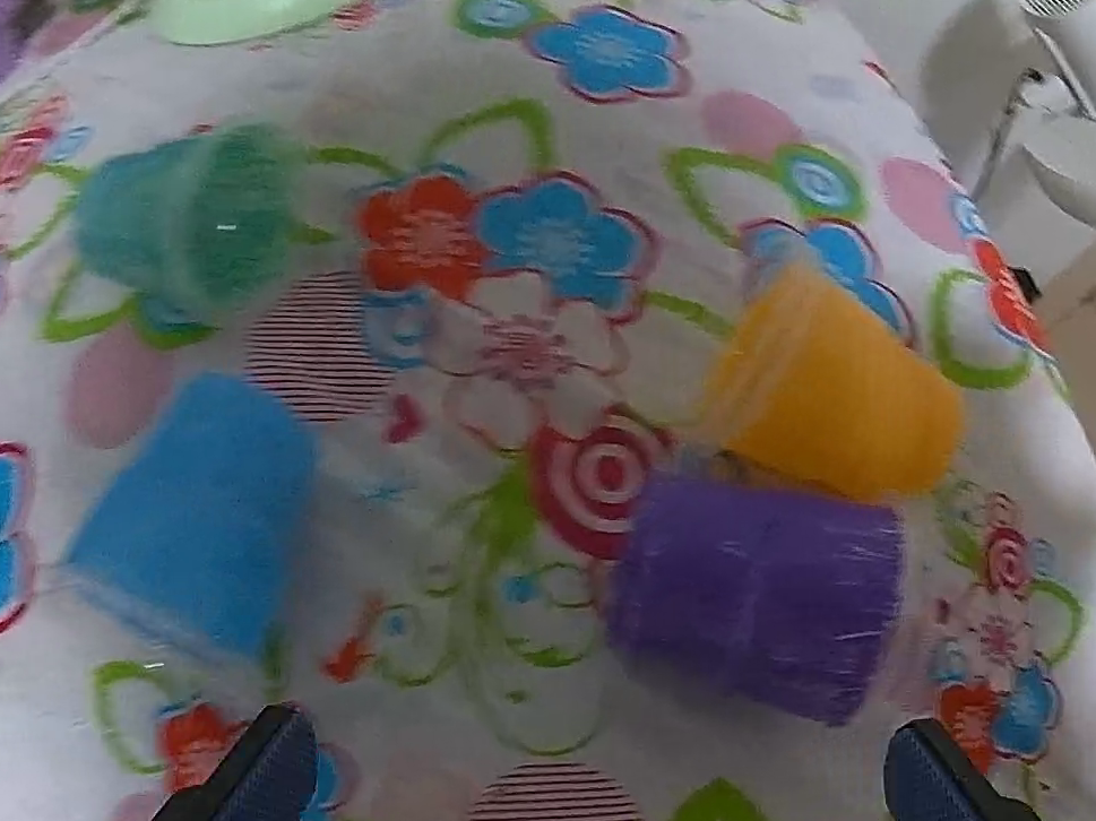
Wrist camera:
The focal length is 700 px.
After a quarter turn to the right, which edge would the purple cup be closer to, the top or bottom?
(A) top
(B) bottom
B
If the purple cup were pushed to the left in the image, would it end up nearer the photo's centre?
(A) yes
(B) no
A
